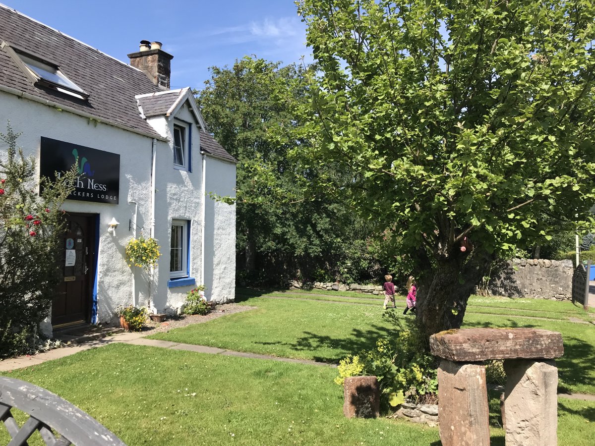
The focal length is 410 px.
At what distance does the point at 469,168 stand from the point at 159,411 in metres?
4.71

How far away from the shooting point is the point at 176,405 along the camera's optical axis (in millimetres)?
5465

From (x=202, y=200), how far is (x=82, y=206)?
15.5 ft

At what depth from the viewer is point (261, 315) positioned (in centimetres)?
1280

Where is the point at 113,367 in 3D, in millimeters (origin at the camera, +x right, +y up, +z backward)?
(-3088, -2438, -6953)

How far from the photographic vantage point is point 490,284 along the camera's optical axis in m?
20.7

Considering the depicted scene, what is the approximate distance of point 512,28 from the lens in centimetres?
532

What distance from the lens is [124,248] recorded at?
10.7 m

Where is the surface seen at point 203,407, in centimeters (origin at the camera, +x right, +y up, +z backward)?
(-123, -242, -543)

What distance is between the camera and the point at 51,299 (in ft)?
26.6

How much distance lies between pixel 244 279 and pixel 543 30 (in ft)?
62.0

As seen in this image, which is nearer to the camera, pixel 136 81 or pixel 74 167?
pixel 74 167

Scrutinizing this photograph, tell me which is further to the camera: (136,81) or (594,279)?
(594,279)

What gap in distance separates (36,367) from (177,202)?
22.1 ft

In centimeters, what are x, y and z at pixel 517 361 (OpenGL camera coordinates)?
(218, -137, -411)

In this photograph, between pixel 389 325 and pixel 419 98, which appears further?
pixel 389 325

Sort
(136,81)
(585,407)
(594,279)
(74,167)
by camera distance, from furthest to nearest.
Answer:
(594,279)
(136,81)
(74,167)
(585,407)

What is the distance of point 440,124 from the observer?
5699 mm

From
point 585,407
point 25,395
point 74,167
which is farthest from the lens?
point 74,167

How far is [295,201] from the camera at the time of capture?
6875 millimetres

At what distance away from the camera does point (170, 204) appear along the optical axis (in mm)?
12484

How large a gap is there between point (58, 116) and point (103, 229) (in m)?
2.77

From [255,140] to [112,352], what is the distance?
1495cm
